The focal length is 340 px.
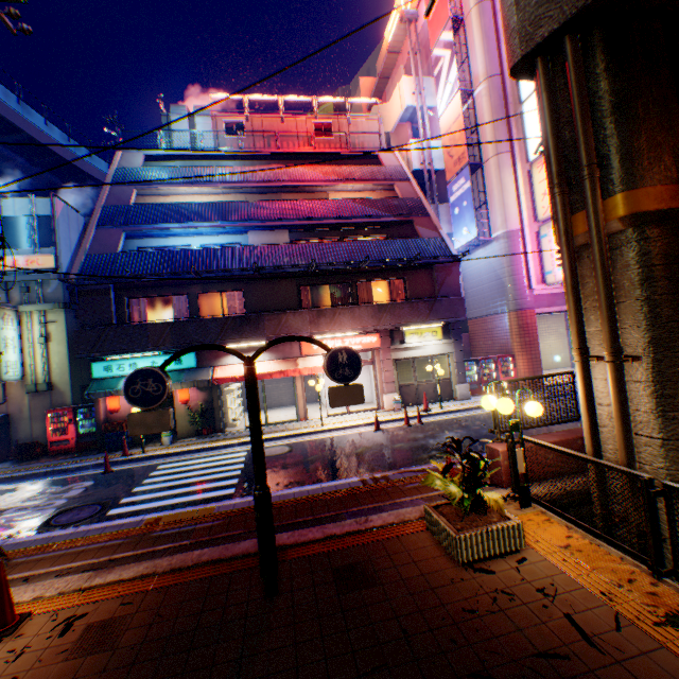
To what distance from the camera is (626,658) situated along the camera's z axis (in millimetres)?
3170

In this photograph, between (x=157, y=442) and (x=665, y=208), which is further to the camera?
(x=157, y=442)

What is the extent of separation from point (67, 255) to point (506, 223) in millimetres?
23592

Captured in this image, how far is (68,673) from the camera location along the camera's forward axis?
3.67 m

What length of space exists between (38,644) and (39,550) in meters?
3.63

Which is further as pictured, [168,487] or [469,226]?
[469,226]

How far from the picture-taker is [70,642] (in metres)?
4.10

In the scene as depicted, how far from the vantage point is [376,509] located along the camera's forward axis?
667 centimetres

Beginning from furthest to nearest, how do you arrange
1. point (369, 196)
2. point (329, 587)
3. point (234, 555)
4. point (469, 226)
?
1. point (369, 196)
2. point (469, 226)
3. point (234, 555)
4. point (329, 587)

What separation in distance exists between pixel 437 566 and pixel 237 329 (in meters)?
12.7

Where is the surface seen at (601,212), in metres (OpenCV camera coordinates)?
(3.80, -1.84, 4.93)

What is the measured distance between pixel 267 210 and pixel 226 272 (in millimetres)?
5113

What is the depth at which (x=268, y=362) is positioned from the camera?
16.4 meters

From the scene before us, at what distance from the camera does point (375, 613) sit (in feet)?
13.2

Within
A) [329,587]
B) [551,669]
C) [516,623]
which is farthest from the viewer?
[329,587]

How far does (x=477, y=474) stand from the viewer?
5.50 metres

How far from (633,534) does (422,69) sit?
31997mm

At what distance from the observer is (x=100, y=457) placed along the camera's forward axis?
14.0 metres

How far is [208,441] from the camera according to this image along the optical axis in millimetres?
14805

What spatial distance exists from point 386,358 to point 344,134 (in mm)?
16273

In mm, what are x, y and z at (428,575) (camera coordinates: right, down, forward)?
(1196, 3186, 4582)

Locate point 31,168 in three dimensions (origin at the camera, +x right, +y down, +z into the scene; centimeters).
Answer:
(-2967, -1650, 3269)

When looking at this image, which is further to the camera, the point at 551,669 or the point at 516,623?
the point at 516,623
